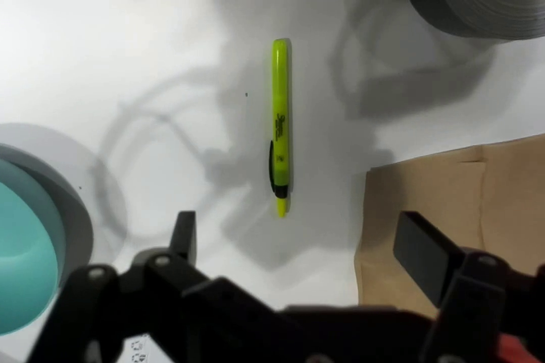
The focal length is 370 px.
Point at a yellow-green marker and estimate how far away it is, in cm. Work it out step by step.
Location: (279, 147)
Endpoints: (277, 39), (280, 216)
Size in the image = √((280 − 277)² + (216 − 39)²) = 177 px
Physical size ≈ 15.7 cm
Depth = focal length × physical size ÷ size in the image = 370 × 15.7 ÷ 177 = 32.8 cm
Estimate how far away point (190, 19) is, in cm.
28.8
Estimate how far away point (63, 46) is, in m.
0.29
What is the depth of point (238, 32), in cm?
29.3
